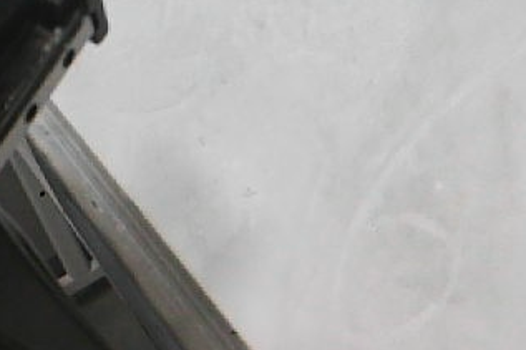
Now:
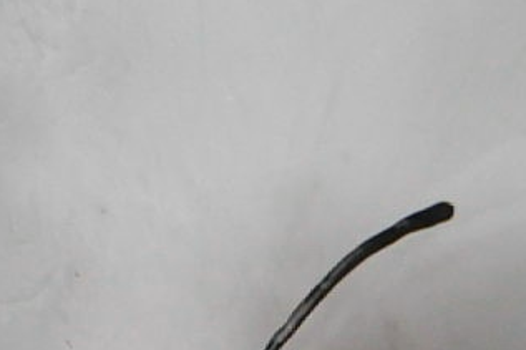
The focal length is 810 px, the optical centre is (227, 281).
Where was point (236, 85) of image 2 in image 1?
out of view
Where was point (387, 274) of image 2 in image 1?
[510, 56]
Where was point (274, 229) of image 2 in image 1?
[417, 27]
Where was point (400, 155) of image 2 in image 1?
out of view
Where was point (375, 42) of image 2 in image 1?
out of view
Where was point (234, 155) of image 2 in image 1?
out of view
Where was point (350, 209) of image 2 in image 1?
[489, 6]
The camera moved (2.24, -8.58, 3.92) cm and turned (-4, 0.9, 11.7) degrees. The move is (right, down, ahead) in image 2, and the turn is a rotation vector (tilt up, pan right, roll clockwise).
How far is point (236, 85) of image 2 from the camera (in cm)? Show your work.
Same point in image 1: out of view, so can't triangulate
Depth by eye ≈ 19.3 cm
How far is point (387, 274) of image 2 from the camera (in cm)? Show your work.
Same point in image 1: (510, 56)
Lens distortion: small
Corrected for the turn = (510, 56) rotated by (4, -0.9, -11.7) degrees = (444, -58)
Parallax in y = -58 - 274 = -332 px
Pixels from centre = -58 - 281 = -339 px
Depth = (focal length * move down - pixels from centre * move ahead) / parallax = (810 * (-8.58) - (-339) * 3.92) / (-332) = (-6949.8 - (-1328.88)) / (-332) = -5620.92 / (-332) = 16.9 cm
